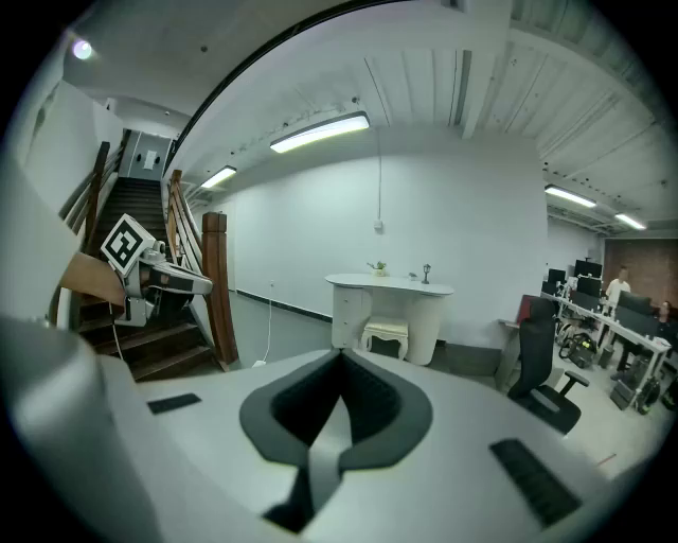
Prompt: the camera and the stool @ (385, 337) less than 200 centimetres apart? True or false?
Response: true

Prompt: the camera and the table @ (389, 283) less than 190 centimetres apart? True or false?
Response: true

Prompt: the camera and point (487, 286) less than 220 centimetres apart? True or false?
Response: true

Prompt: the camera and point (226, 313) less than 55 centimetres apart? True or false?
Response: false

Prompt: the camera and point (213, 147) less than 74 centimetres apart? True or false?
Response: false

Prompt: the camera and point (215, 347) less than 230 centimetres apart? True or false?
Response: true

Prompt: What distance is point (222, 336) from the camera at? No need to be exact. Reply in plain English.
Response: About 118 centimetres from the camera.

